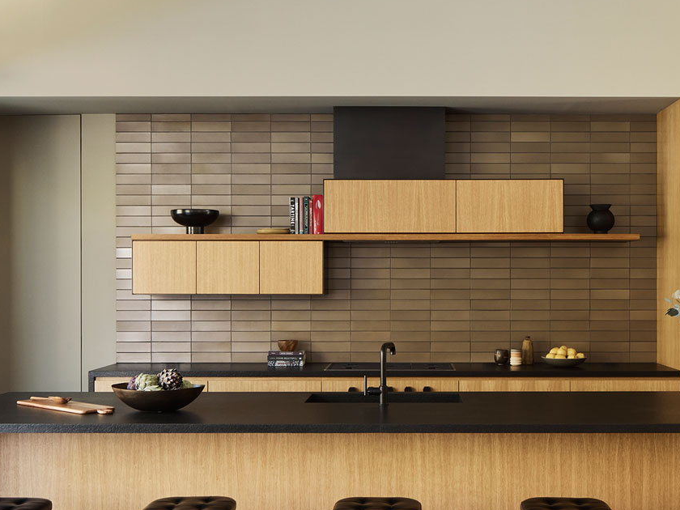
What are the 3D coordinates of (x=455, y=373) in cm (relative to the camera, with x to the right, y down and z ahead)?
(70, 73, 576)

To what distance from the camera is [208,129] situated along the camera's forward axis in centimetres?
615

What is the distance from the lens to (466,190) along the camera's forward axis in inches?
232

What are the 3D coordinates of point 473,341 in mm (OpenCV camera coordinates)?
(891, 580, 6306)

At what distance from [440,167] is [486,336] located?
1203 mm

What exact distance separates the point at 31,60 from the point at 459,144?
2826 millimetres

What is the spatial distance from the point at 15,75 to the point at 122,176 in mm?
997

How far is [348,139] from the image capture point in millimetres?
5908

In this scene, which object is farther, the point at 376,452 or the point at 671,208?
the point at 671,208

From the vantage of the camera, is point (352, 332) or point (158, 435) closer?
point (158, 435)

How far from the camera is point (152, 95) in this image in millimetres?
5536

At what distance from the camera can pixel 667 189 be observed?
6138 mm

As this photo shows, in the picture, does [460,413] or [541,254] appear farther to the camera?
[541,254]

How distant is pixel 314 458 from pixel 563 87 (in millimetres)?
2987

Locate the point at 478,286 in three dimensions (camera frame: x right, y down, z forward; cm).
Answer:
(92, 21, 630)

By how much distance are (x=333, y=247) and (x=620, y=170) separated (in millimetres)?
1985

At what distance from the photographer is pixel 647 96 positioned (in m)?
5.73

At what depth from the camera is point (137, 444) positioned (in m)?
3.83

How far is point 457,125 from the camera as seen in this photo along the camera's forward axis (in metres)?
6.23

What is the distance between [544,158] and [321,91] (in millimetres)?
1662

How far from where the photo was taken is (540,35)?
569 cm
